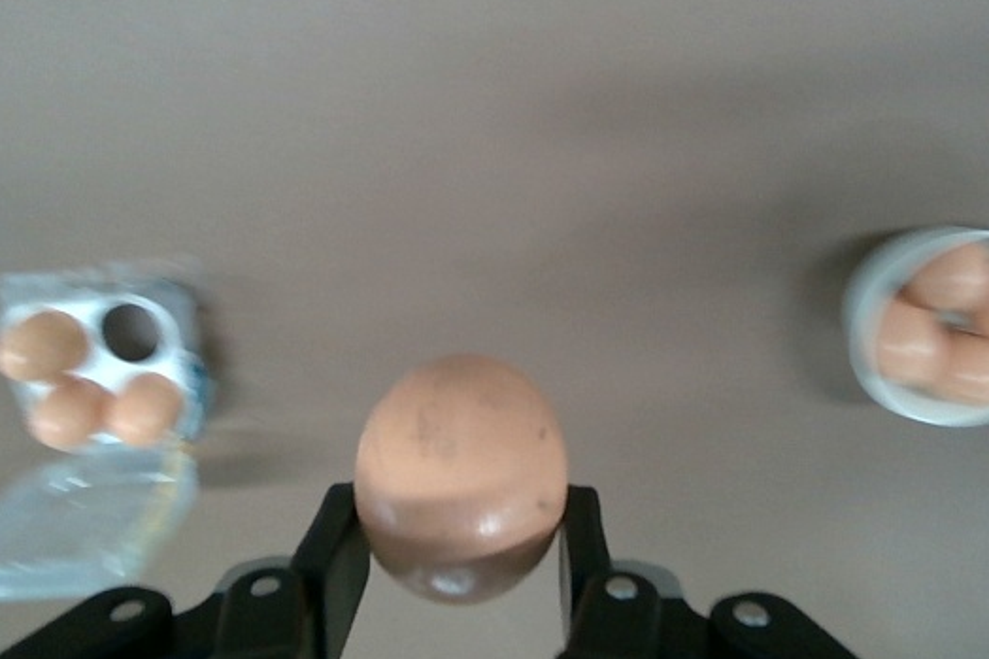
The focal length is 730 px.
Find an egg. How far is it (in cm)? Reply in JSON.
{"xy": [461, 476], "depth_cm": 13.9}
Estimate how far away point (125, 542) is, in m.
0.410
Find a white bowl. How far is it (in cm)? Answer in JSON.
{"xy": [888, 367], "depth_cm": 40.3}
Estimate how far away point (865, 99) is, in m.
0.400
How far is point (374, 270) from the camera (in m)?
0.441
